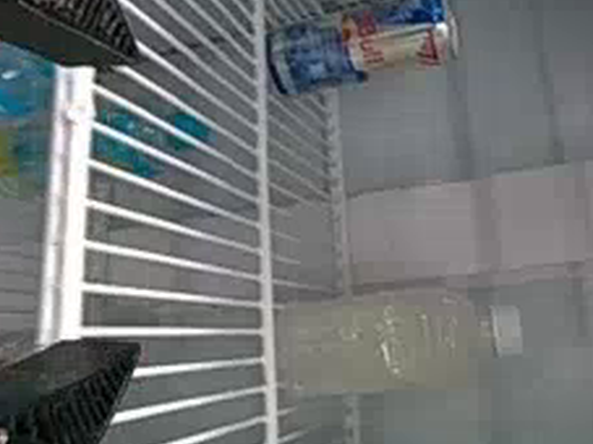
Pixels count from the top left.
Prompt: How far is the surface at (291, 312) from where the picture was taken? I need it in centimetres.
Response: 38 centimetres

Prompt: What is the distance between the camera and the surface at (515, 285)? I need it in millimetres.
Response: 475 millimetres

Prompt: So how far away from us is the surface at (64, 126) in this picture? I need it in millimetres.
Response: 229 millimetres

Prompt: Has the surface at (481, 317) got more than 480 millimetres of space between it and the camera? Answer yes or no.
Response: no

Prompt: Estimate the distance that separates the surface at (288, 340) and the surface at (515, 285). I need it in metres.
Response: 0.22 metres

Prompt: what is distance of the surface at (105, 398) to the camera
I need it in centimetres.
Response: 17 centimetres

